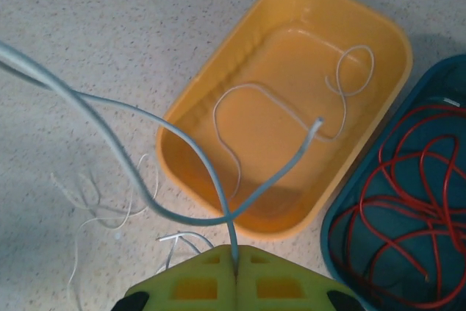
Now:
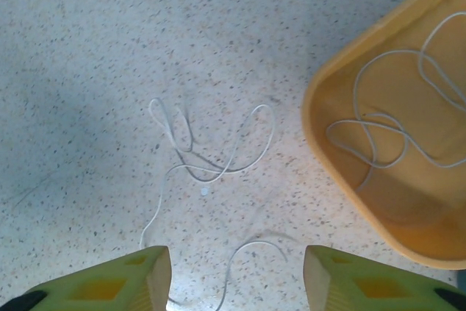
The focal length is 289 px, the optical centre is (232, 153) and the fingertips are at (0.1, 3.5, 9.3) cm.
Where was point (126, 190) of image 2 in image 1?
[52, 255]
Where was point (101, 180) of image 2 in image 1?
[30, 252]
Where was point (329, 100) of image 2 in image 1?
[196, 134]
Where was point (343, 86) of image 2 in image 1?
[202, 123]
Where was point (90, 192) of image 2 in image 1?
[22, 266]
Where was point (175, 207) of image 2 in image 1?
[96, 256]
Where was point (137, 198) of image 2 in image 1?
[63, 259]
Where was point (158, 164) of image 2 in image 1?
[76, 224]
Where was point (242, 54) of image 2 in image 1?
[126, 119]
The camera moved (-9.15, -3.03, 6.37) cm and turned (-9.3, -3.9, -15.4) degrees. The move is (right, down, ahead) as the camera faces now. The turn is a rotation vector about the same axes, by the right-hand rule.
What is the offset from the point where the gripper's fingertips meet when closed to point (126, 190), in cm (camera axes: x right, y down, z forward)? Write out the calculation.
In image 1: (52, 255)
Lens distortion: small
Corrected for the turn = (52, 255) rotated by (9.3, 3.9, 15.4) degrees = (70, 158)
Shift in x = 70 - 126 = -56 px
Pixels from centre = 70 - 232 = -162 px
Depth = (focal length * move right - pixels from centre * move ahead) / shift = (289 * (-9.15) - (-162) * 6.37) / (-56) = (-2644.35 - (-1031.94)) / (-56) = -1612.41 / (-56) = 28.8 cm
Right of the camera = (x - centre x) * depth / focal length = (126 - 232) * 28.8 / 289 = -10.6 cm
Down from the camera = (y - centre y) * depth / focal length = (190 - 153) * 28.8 / 289 = 3.7 cm
From the fingertips = (right, down, depth) - fingertips = (-10.6, 3.7, 28.8) - (0.1, 3.5, 9.3) = (-10.7, 0.2, 19.5) cm
Between the fingers? no
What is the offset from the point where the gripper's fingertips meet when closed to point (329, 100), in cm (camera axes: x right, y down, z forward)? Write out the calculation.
In image 1: (196, 134)
Lens distortion: small
Corrected for the turn = (196, 134) rotated by (9.3, 3.9, 15.4) degrees = (228, 80)
Shift in x = 228 - 329 = -101 px
Pixels from centre = 228 - 232 = -4 px
Depth = (focal length * move right - pixels from centre * move ahead) / shift = (289 * (-9.15) - (-4) * 6.37) / (-101) = (-2644.35 - (-25.48)) / (-101) = -2618.87 / (-101) = 25.9 cm
Right of the camera = (x - centre x) * depth / focal length = (329 - 232) * 25.9 / 289 = 8.7 cm
Down from the camera = (y - centre y) * depth / focal length = (100 - 153) * 25.9 / 289 = -4.7 cm
From the fingertips = (right, down, depth) - fingertips = (8.7, -4.7, 25.9) - (0.1, 3.5, 9.3) = (8.6, -8.2, 16.6) cm
Between the fingers? no
